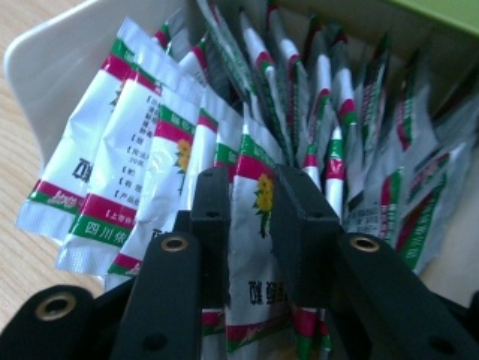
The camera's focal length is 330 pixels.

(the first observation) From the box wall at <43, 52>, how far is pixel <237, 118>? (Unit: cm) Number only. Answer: 7.0
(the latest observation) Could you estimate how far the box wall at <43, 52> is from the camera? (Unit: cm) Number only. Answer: 9.5
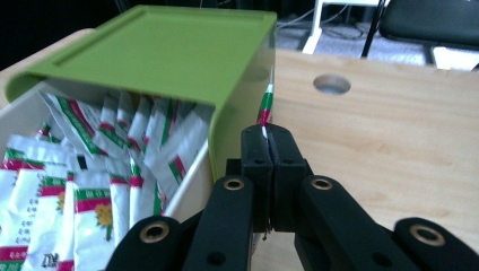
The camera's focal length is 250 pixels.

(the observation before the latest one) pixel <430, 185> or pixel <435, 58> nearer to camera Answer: pixel <430, 185>
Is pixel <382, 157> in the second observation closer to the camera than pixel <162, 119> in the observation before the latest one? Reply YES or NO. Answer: NO
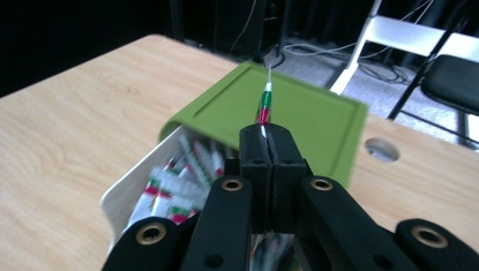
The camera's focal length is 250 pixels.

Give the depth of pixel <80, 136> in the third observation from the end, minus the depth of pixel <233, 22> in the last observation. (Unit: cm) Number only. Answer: -144.8
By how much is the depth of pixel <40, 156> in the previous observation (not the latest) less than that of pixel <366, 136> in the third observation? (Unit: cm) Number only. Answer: 24.3
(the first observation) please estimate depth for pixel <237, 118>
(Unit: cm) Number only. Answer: 13.1
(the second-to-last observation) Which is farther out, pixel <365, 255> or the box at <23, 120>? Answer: box at <23, 120>
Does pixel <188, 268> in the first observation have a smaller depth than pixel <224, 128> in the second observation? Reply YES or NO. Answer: YES
